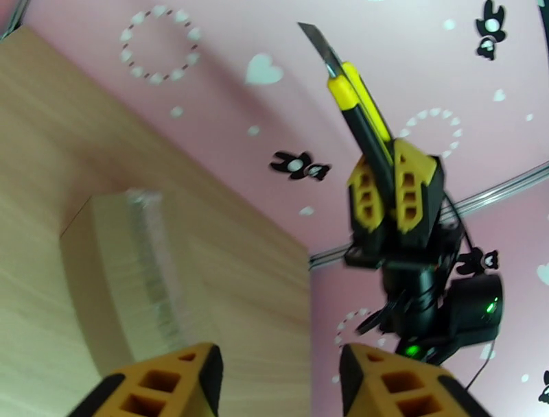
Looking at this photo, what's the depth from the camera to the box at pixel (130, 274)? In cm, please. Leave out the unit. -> 27
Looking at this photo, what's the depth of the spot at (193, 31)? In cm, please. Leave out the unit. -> 42
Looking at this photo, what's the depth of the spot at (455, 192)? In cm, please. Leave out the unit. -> 75
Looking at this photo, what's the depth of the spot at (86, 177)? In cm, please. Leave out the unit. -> 41
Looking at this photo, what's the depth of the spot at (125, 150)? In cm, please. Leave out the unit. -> 50
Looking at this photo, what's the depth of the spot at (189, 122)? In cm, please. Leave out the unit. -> 59
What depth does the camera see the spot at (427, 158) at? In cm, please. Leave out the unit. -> 19
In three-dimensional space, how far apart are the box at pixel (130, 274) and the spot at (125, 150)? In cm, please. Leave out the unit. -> 33
